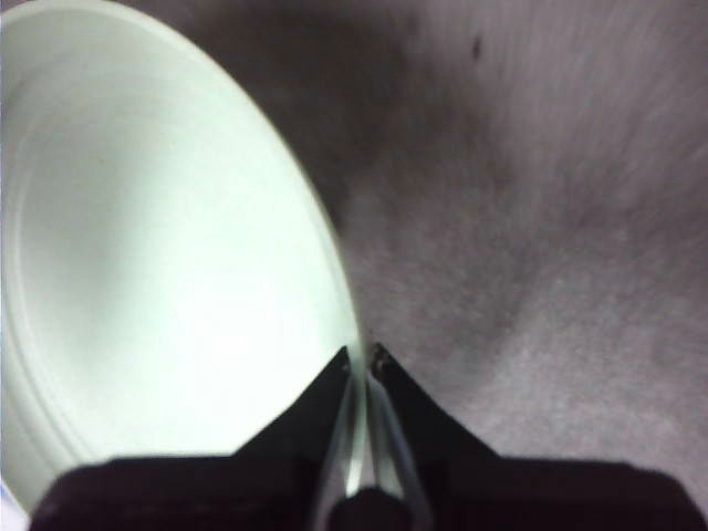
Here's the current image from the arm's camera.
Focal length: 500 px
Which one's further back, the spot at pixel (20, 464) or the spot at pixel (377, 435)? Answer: the spot at pixel (20, 464)
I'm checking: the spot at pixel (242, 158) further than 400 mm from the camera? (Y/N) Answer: N
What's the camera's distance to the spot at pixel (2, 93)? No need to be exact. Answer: 171 mm
